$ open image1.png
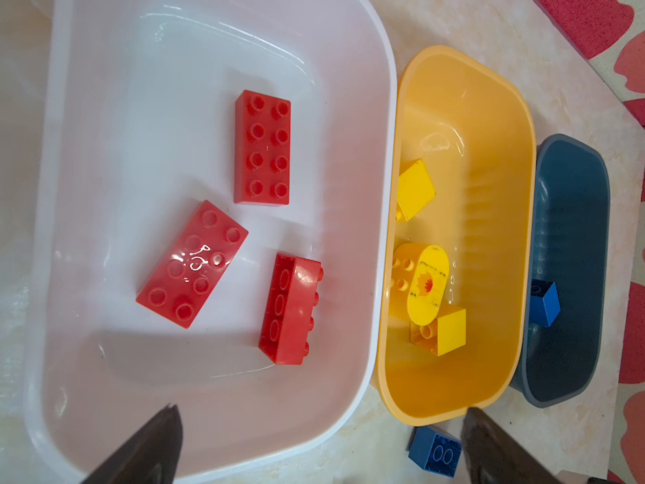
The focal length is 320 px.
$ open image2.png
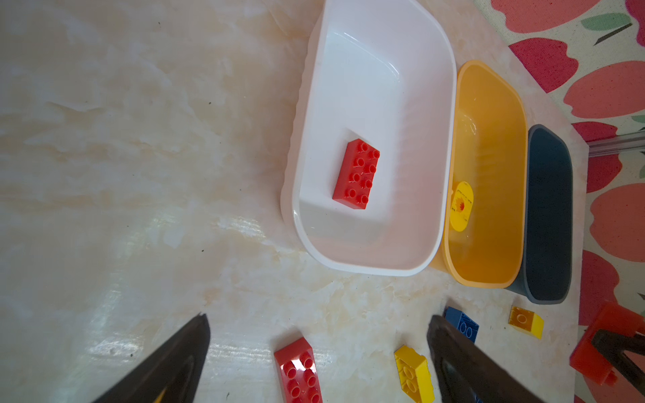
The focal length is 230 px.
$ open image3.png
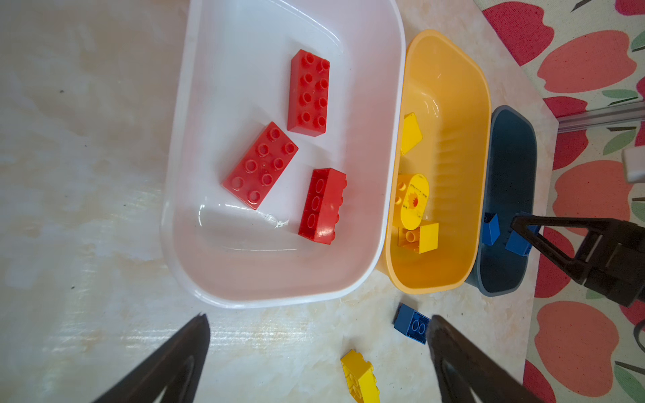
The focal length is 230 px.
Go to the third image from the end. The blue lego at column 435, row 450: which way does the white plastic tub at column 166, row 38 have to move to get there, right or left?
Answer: Right
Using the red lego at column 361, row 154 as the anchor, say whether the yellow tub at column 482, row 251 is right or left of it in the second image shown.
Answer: Right
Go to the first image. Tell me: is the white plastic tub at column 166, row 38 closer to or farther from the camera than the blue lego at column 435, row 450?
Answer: Closer
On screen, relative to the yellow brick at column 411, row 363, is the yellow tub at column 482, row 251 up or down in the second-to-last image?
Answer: Up
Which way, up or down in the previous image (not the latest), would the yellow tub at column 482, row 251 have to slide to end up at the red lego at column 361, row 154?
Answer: Up
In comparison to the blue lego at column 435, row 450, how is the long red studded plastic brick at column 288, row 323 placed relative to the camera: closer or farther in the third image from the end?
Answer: Closer
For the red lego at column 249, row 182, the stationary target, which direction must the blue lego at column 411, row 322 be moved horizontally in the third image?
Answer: Left
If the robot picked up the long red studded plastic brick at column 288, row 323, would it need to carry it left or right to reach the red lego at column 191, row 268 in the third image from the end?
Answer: Left
